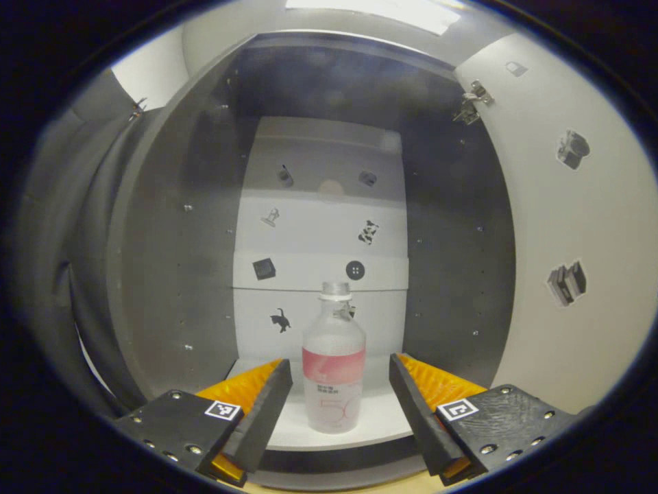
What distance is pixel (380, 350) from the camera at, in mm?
Approximately 436 mm
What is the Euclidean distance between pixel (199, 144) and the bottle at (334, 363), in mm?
Approximately 296 mm
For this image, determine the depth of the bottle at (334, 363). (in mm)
Approximately 168 mm
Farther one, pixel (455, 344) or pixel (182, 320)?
Pixel (455, 344)
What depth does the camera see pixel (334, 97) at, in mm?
Approximately 389 mm
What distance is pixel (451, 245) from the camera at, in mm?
Approximately 326 mm
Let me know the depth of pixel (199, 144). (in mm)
Approximately 195 mm
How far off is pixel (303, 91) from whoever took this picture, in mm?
Approximately 364 mm
